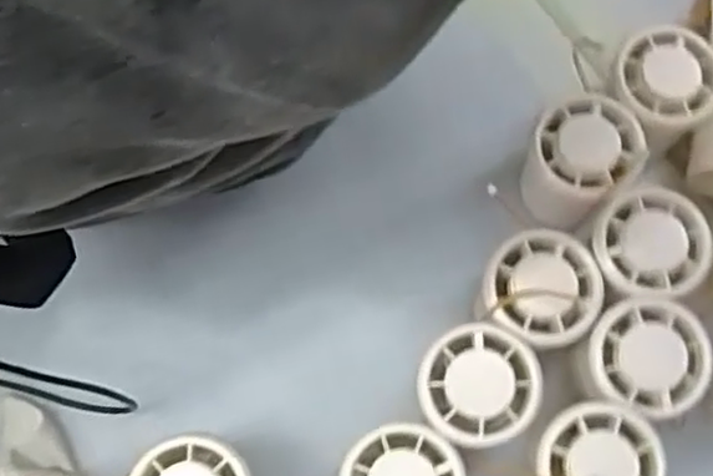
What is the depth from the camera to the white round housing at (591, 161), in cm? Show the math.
Edges: (524, 207), (634, 114)
Real size across the view: about 7.6 cm
Size in the image = sqrt((634 - 524)^2 + (207 - 114)^2) = 144 px
Focal length: about 840 px
Distance from the camera = focal length * real size / size in the image = 840 * 7.6 / 144 = 44.3 cm
